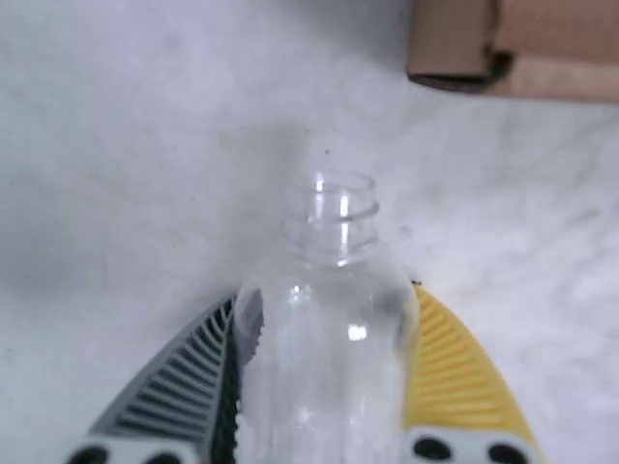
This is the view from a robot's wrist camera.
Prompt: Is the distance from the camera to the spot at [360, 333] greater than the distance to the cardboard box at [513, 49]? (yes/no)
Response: yes

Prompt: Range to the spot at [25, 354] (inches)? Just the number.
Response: 5.2

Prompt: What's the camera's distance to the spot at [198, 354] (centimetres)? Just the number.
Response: 11.9

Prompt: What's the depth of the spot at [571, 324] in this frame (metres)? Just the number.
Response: 0.126

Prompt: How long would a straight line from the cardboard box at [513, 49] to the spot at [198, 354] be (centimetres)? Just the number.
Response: 10.3

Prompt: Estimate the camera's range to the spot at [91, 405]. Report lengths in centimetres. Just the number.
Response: 13.8

